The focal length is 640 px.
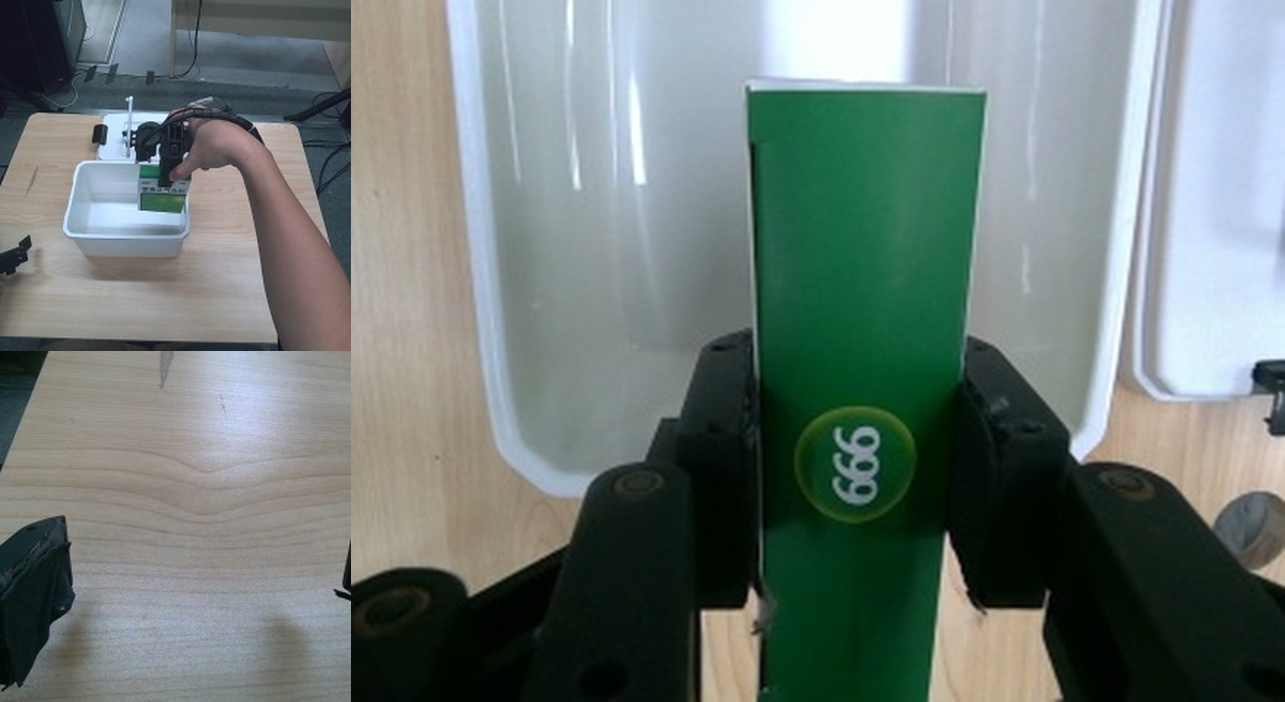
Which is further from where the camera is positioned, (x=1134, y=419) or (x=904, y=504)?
(x=1134, y=419)

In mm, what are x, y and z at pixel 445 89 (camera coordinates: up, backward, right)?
(111, -263, -159)

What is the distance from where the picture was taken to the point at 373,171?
26.5cm

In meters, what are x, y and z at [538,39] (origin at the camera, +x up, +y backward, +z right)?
(0.125, -0.249, -0.112)

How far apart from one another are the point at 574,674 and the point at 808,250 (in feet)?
0.179

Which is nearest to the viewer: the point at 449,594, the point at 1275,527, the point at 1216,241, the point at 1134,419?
the point at 449,594

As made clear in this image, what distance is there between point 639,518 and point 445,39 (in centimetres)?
28.0

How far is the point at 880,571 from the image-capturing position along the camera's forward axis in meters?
0.096

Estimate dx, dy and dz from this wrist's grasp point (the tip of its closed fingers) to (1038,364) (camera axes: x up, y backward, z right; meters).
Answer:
(0.002, -0.102, 0.069)

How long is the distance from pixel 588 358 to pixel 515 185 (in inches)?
5.19

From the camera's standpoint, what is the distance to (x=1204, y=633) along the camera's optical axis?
0.053m

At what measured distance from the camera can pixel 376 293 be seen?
27.6cm

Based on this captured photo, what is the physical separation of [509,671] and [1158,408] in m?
0.348

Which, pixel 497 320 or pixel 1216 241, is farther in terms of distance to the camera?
pixel 1216 241

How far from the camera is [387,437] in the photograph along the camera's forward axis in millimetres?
291

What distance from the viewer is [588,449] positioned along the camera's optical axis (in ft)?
0.624

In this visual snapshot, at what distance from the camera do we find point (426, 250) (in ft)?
0.903

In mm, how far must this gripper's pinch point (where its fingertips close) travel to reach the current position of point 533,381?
112

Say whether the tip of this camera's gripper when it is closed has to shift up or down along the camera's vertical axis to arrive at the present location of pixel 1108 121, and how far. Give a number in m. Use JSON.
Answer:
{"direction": "up", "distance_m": 0.070}

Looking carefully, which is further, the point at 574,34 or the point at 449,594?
the point at 574,34

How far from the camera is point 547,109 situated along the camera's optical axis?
258mm

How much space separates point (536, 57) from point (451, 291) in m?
0.110

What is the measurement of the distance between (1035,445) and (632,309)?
24.3cm

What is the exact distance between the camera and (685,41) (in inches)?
10.63

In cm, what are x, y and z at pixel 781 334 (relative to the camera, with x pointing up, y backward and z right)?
(0.2, -8.6, -0.5)

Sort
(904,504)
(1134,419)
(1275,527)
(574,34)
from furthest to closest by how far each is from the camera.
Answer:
(1275,527), (1134,419), (574,34), (904,504)

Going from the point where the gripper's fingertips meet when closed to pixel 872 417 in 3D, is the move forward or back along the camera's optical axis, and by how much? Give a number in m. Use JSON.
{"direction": "back", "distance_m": 0.023}
